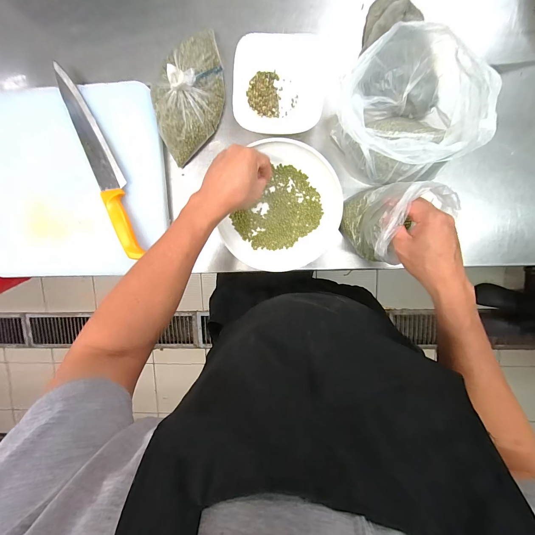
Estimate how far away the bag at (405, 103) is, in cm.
41.3
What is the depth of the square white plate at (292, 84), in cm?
45.8
